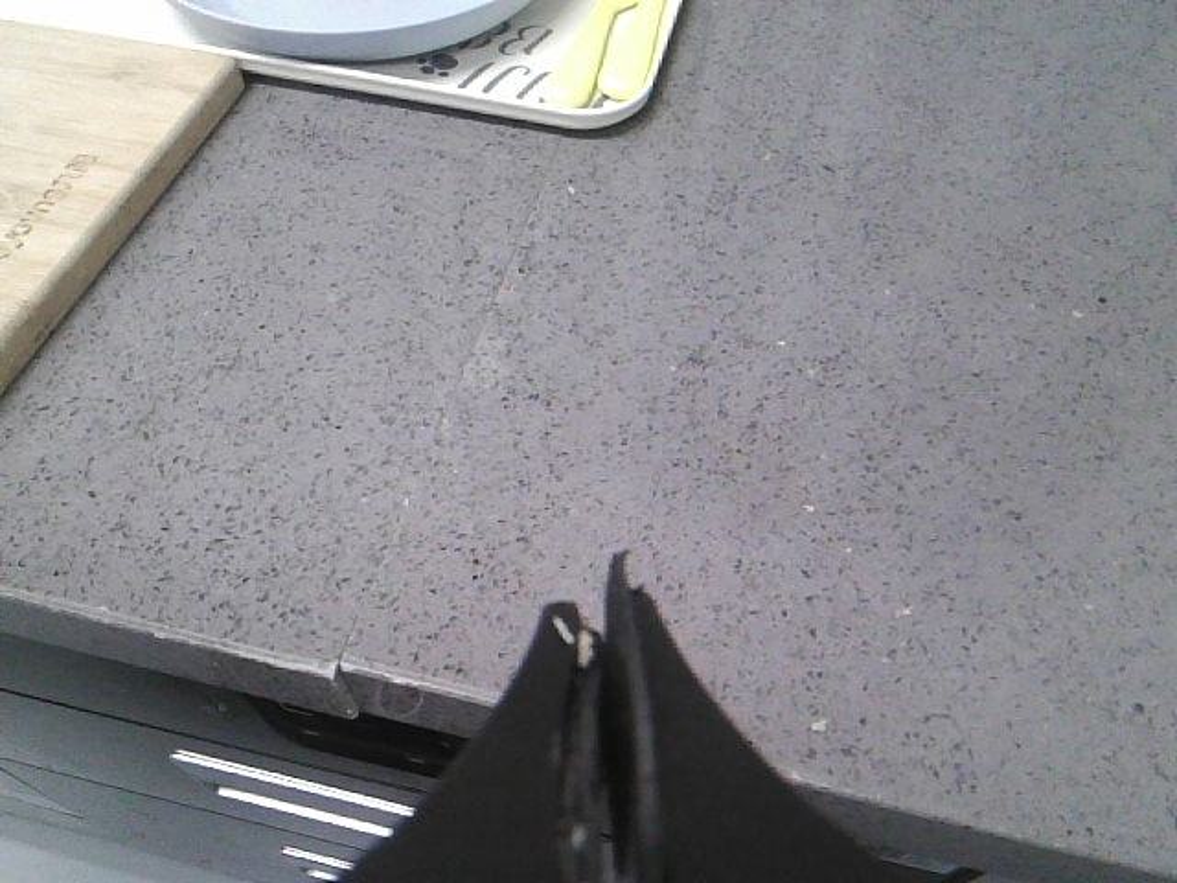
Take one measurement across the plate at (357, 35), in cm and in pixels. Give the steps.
Actual size: about 13.8 cm
Edge pixels: (197, 30), (486, 30)
Apparent size = 486 - 197 = 289 px
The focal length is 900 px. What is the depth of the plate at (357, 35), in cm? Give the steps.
Depth = focal length * actual size / apparent size = 900 * 13.8 / 289 = 43.0 cm
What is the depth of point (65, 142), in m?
0.396
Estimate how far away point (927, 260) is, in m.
0.377
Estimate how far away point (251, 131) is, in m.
0.421
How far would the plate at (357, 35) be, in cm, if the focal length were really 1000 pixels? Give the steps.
Depth = focal length * actual size / apparent size = 1000 * 13.8 / 289 = 47.8 cm
